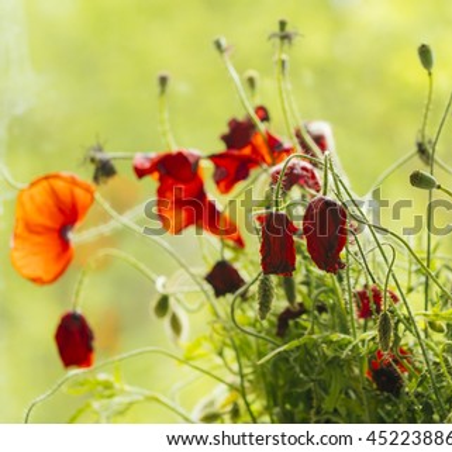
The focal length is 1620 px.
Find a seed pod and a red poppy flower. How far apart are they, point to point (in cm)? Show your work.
Seed pod: at (265, 296), depth ≈ 76.4 cm
Red poppy flower: at (48, 226), depth ≈ 87.3 cm
Difference across the image ≈ 12.5 cm
Depth difference = 87.3 - 76.4 = 10.9 cm
Distance = sqrt(difference across the image^2 + depth difference^2) = sqrt(12.5^2 + 10.9^2) = 16.6 cm
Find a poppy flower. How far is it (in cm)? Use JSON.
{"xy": [185, 195], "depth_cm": 85.4}
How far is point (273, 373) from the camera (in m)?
0.84
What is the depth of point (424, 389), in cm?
79.7
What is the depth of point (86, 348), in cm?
86.8
